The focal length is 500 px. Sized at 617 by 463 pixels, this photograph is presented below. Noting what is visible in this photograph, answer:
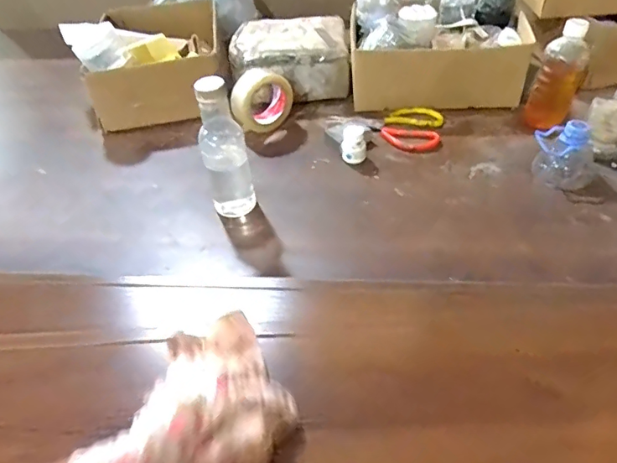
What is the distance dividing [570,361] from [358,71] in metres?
0.603

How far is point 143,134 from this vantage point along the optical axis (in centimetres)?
94.4

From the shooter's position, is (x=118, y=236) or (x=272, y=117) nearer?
(x=118, y=236)

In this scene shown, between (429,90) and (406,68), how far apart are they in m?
0.064

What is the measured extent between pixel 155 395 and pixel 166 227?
381 millimetres

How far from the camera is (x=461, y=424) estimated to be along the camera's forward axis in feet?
1.460

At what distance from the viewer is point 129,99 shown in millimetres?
939

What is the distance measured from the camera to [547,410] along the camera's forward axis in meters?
0.443

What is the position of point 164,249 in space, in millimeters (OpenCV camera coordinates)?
(-215, 27, 747)

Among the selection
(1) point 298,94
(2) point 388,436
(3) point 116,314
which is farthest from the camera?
(1) point 298,94

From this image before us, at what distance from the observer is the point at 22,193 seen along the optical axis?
874 mm

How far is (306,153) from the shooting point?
2.835 ft

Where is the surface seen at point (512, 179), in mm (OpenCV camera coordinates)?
(317, -80, 776)

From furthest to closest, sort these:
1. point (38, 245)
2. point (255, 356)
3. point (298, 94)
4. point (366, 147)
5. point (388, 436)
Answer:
point (298, 94) > point (366, 147) > point (38, 245) > point (255, 356) > point (388, 436)

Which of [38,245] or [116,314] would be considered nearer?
[116,314]

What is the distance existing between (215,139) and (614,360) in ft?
1.732

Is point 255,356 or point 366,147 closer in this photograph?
point 255,356

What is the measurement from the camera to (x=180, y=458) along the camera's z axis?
372 mm

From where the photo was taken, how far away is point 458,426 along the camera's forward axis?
444 millimetres

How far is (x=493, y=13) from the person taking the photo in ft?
3.040

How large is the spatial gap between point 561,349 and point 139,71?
80.3 centimetres

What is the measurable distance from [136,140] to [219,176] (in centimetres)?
30.4

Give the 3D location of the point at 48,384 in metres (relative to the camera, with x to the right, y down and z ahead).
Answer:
(-0.254, 0.149, 0.488)
